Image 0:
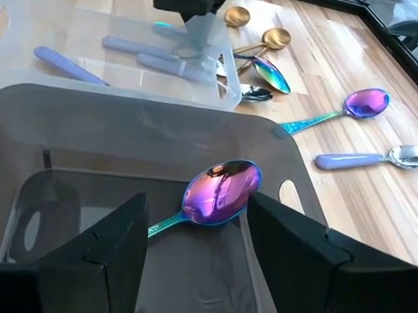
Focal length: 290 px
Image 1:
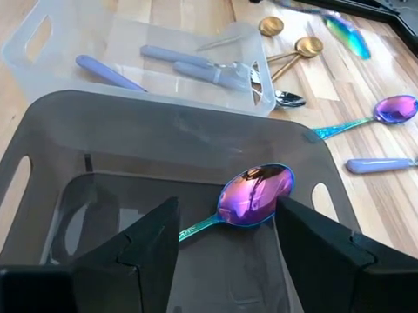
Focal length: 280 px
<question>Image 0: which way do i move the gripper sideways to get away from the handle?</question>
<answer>left</answer>
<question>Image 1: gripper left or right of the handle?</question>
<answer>left</answer>
